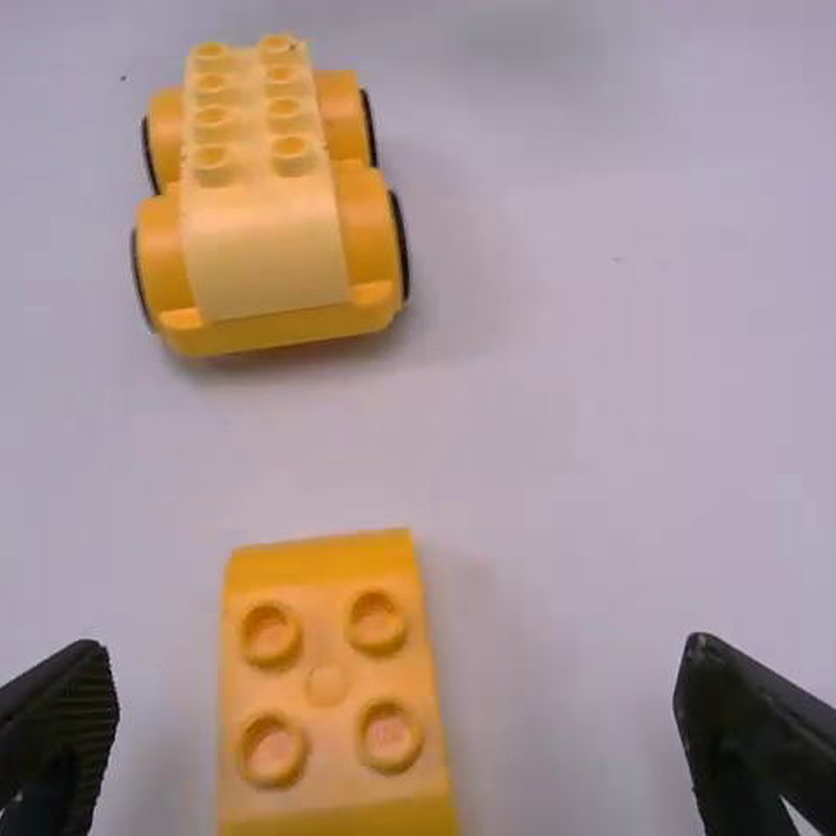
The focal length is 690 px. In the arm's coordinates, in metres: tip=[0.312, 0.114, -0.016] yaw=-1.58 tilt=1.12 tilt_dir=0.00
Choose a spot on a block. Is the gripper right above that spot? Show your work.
Block: pixel (330, 680)
Spot straight below the gripper: (392, 682)
Offset right in the image ≈ -0.009 m
Offset up in the image ≈ 0.000 m
Image right, in the arm's axes = (cos(yaw), sin(yaw)) = (cos(-1.58), sin(-1.58)) = (-0.009, -1.000)
Image up, in the arm's axes = (-sin(yaw), cos(yaw)) = (1.000, -0.009)
Move = offset right * image right + offset up * image up = -0.009 * (-0.009, -1.000) + 0.000 * (1.000, -0.009) = (0.000, 0.009) m
Goal = tip + move = (0.312, 0.114) + (0.000, 0.009) = (0.312, 0.123) m
Distance to move = sqrt(0.000^2 + 0.009^2) = 0.009 m
Lined up (within 0.02 m)? 0.009 < 0.02, so yes
